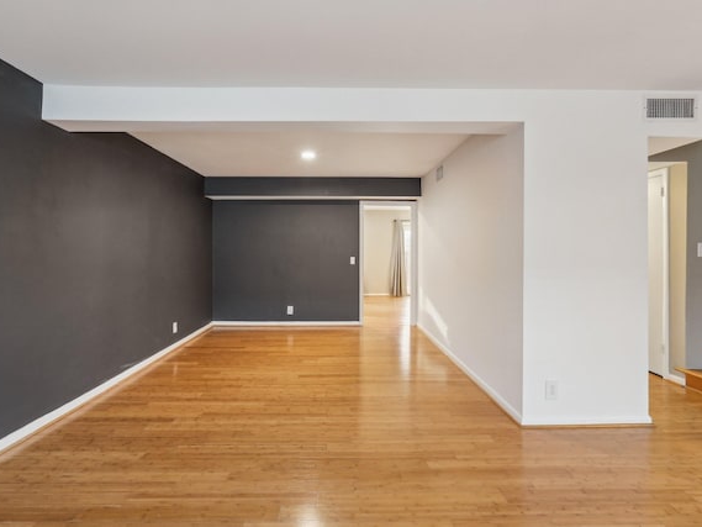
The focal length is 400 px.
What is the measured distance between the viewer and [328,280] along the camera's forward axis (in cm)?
646

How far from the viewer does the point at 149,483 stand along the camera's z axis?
2023 mm

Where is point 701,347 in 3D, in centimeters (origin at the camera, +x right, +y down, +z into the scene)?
(306, 73, 360)

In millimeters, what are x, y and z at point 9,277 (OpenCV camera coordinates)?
(-2036, 81, 2329)

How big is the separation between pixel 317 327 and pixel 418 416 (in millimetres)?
3554

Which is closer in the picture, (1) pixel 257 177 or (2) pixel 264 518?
(2) pixel 264 518

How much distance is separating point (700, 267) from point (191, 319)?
5558 millimetres

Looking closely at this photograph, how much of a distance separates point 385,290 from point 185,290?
6.44 m

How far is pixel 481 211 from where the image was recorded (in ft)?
11.4

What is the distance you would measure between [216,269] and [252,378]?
2988mm

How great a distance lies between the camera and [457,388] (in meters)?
3.52

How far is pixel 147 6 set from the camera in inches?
68.6

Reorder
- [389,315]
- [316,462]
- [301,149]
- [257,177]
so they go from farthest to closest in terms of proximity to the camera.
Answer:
1. [389,315]
2. [257,177]
3. [301,149]
4. [316,462]

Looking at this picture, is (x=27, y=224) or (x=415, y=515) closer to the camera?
(x=415, y=515)

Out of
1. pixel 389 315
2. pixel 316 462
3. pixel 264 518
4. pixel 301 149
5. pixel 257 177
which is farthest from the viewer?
pixel 389 315

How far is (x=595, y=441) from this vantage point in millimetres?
2556

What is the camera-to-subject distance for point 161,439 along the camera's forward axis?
249 centimetres

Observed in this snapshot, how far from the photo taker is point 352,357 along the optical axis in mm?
4549

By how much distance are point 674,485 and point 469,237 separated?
2.27m

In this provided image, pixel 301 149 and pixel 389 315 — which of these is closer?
pixel 301 149

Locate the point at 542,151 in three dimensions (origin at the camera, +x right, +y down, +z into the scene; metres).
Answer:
(1.28, -0.76, 2.73)

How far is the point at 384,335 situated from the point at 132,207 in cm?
363

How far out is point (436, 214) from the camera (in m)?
5.15
